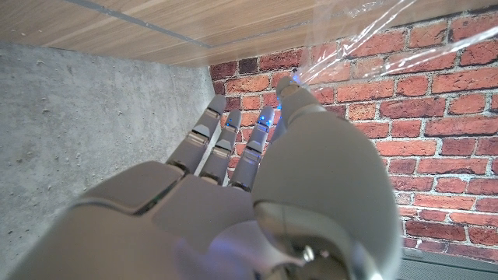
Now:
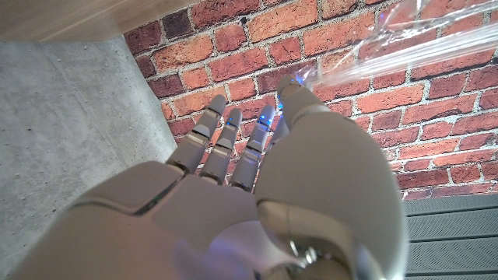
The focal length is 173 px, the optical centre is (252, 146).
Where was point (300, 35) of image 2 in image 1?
[335, 86]
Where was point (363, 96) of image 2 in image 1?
[382, 140]
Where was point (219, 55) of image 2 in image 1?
[272, 90]
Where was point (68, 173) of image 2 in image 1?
[161, 146]
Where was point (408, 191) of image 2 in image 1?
[422, 240]
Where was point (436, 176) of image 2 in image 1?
[452, 232]
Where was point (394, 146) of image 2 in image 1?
[409, 191]
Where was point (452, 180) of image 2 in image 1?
[469, 240]
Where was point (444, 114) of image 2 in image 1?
[457, 171]
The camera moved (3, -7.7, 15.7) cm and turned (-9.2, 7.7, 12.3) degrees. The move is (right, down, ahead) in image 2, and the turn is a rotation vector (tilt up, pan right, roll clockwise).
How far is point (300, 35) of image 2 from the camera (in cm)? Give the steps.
Match in image 1: (335, 86)
Lens distortion: small, but non-square pixels can throw off triangulation
Depth by eye: about 47.6 cm
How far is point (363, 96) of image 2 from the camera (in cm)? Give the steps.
Match in image 1: (382, 140)
Lens distortion: small
Without the rotation = (382, 140) rotated by (9.2, -7.7, -12.3) degrees = (345, 90)
Disparity in x = 345 - 363 = -18 px
Pixels from centre = 345 - 252 = 93 px
Depth = (focal length * move right - pixels from centre * move ahead) / disparity = (173 * 3 - 93 * 15.7) / (-18) = (519 - 1460.1) / (-18) = -941.1 / (-18) = 52.3 cm
